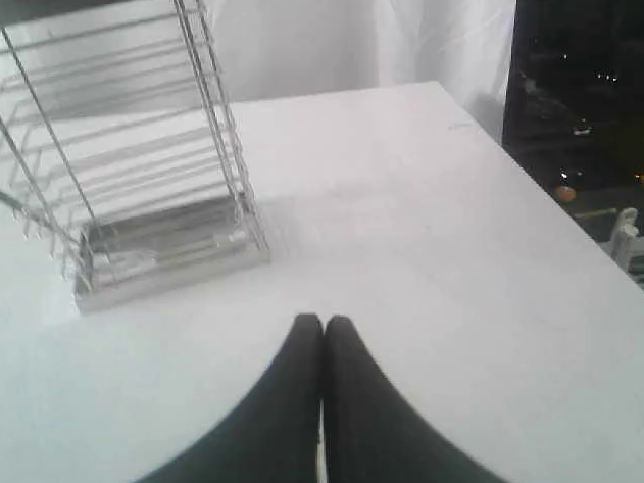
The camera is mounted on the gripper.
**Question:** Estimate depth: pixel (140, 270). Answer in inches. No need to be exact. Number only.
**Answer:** 17

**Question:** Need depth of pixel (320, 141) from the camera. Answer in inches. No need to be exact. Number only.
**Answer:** 24

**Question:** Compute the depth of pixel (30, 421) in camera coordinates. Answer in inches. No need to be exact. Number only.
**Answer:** 13

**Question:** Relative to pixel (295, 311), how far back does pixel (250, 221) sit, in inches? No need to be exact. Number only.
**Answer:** 4

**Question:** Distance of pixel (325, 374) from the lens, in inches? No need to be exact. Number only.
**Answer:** 4

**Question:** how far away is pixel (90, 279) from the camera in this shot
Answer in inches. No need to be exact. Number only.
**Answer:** 17

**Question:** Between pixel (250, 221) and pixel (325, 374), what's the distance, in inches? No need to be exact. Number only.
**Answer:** 15

